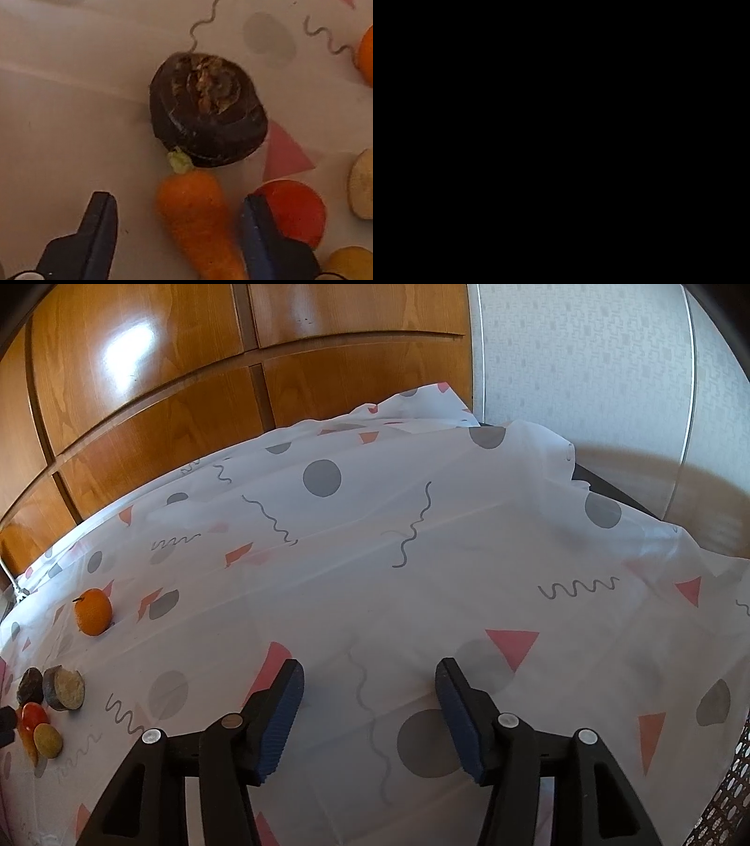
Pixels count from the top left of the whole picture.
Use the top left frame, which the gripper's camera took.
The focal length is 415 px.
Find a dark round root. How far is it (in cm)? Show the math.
Position in the image: (207, 109)
Edges: (149, 110), (265, 110)
Size in the image = 265 - 149 = 116 px
Real size ≈ 4.1 cm
Depth = focal length × real size / size in the image = 415 × 4.1 / 116 = 14.7 cm
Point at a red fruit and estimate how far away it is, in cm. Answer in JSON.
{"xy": [292, 210], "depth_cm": 12.8}
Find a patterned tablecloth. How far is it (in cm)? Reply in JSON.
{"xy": [60, 97], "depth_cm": 14.2}
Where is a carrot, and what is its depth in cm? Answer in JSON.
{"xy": [207, 235], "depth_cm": 12.2}
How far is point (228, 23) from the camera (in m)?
0.186
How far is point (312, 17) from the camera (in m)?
0.208
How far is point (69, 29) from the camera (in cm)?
15.6
